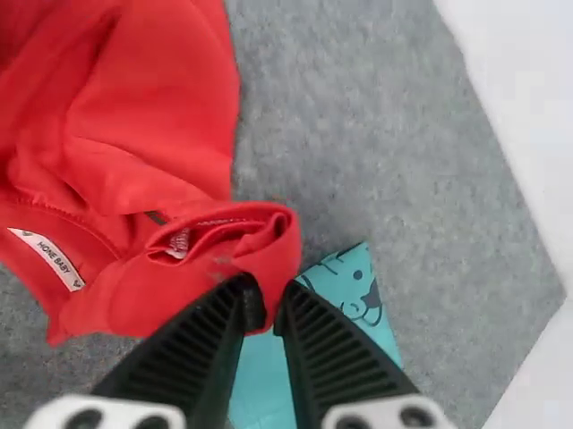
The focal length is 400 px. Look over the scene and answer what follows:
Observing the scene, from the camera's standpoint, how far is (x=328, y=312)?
11.1 centimetres

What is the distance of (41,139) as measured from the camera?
22.3cm

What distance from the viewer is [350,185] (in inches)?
14.60

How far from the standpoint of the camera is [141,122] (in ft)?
0.809

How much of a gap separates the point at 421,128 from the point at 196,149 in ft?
0.780

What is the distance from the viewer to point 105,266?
25.6 centimetres

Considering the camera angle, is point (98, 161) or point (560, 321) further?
point (560, 321)

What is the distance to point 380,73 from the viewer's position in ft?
1.230

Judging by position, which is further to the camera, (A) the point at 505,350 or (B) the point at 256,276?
(A) the point at 505,350

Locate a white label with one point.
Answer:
[56,261]

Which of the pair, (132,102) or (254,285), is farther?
(132,102)

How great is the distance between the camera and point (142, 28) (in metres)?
0.247

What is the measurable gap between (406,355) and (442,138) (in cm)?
23.1

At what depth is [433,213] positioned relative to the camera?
425 mm

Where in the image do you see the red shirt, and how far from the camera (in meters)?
(117, 133), 0.232 meters

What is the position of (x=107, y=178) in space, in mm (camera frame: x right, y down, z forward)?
(-100, -20, 217)

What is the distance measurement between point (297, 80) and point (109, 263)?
0.661 ft

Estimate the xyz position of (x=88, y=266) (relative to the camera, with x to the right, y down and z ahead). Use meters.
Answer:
(-0.130, 0.032, 0.254)

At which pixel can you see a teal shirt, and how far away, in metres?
(345,285), 0.351 metres

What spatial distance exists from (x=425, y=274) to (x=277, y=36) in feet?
0.910
